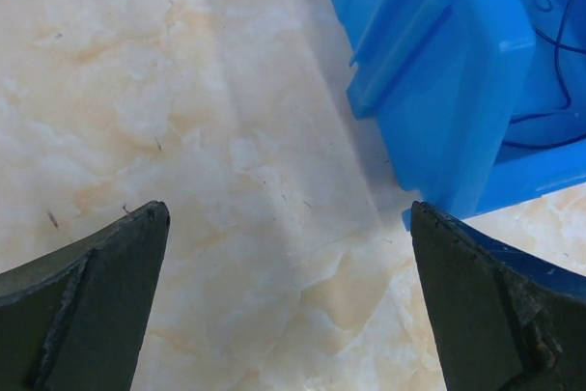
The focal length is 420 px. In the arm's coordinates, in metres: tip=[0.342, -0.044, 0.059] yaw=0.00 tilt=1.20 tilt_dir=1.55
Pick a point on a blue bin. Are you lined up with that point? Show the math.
Blue bin: at (456, 76)
Where the gripper would land if it went straight down: (283, 232)
Gap right in the picture ≈ 0.045 m
Gap up in the picture ≈ 0.031 m
Picture right, in the arm's axes = (cos(yaw), sin(yaw)) = (cos(0.00), sin(0.00)) = (1.000, 0.000)
Picture up, in the arm's axes = (-sin(yaw), cos(yaw)) = (0.000, 1.000)
Move = gap right · picture right + gap up · picture up = 0.045 · (1.000, 0.000) + 0.031 · (0.000, 1.000) = (0.045, 0.031) m
Target = tip + move = (0.342, -0.044) + (0.045, 0.031) = (0.387, -0.013) m
Length of the move = √(0.045² + 0.031²) = 0.055 m
Lined up (within 0.02 m)? 0.055 ≥ 0.02, so no
